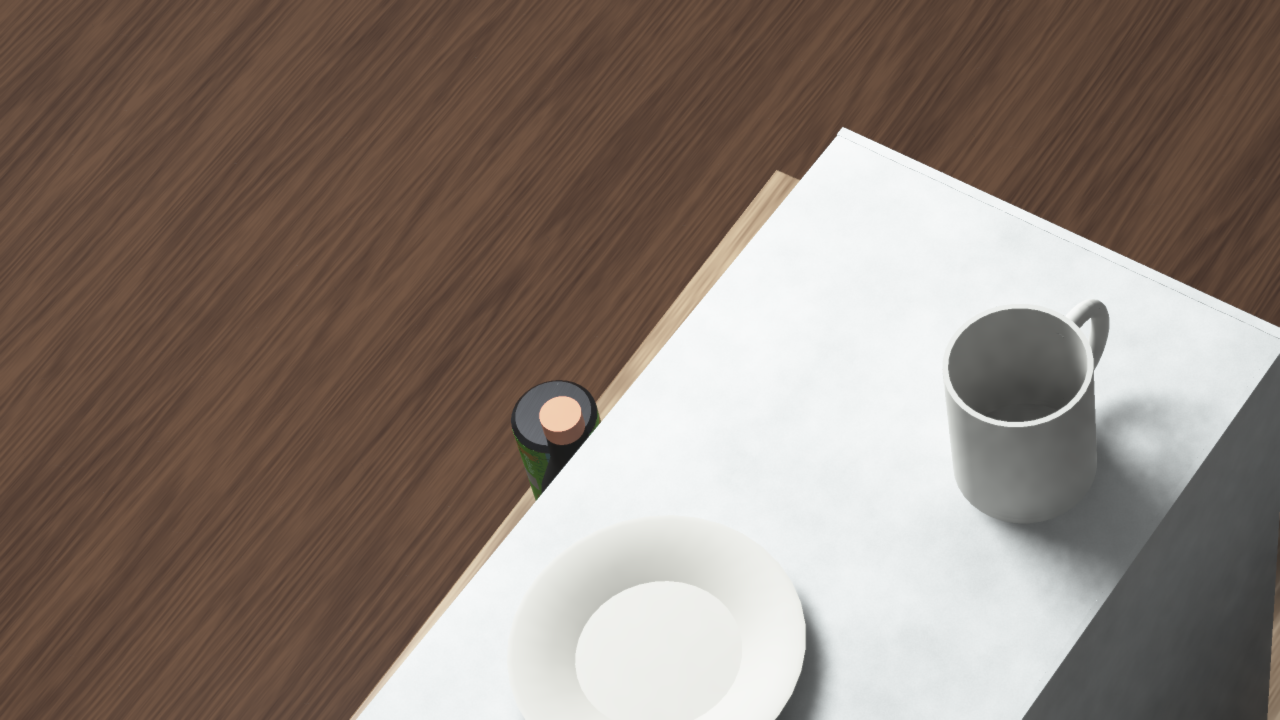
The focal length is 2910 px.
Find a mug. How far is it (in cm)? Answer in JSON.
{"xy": [1023, 386], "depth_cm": 158.8}
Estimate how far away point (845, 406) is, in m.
1.62
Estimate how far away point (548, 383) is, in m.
2.21
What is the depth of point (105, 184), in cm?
347.1
